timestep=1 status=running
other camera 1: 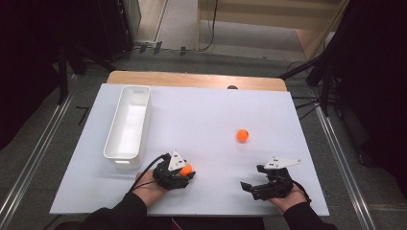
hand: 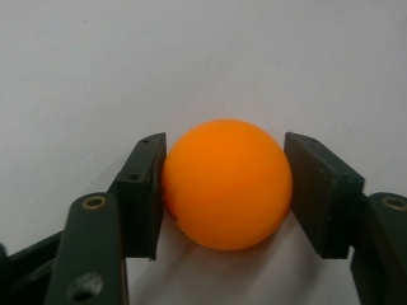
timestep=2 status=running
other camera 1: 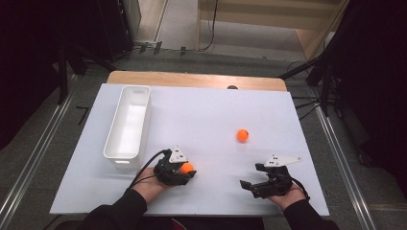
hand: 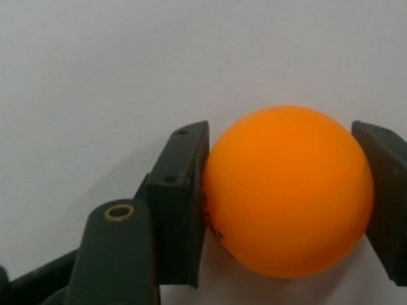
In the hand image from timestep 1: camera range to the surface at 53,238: 6.7 cm.
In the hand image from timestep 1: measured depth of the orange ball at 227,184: 7.6 cm.
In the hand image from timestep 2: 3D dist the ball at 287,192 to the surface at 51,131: 8.2 cm.
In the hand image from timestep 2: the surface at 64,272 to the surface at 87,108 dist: 6.5 cm.
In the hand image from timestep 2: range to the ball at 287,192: 7.1 cm.
